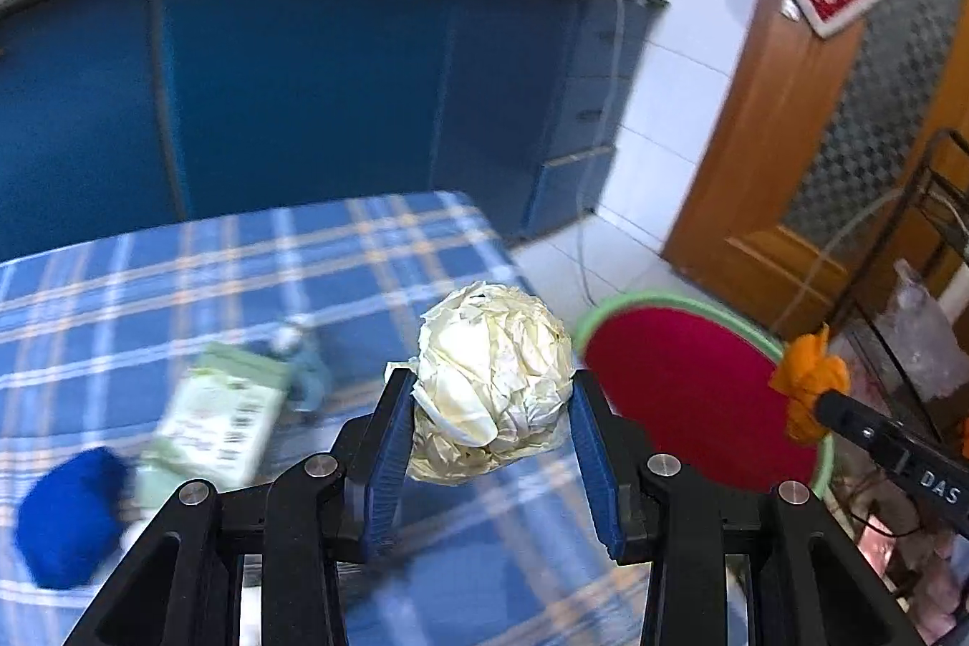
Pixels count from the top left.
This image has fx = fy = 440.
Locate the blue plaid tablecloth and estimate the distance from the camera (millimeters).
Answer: (235, 271), 285 mm
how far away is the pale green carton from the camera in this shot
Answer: 175 mm
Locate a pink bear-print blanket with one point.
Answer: not in view
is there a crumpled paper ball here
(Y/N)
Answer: Y
